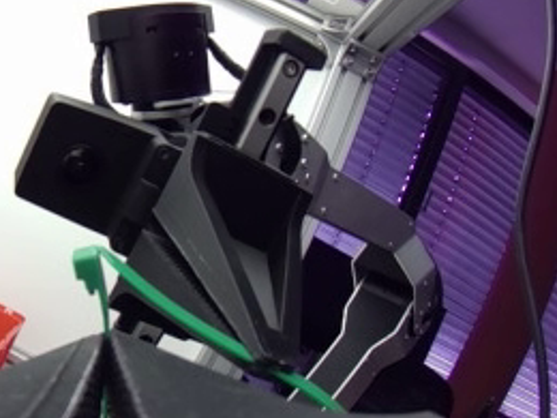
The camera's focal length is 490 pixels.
What distance is point (54,37) from the camera at in m?
0.748
Need to know the nearer one: point (71,24) or point (384,217).
point (384,217)
Estimate the distance that separates point (378,146) and point (363,58). [m]
1.975
Estimate depth: point (378,146). [m]
2.734
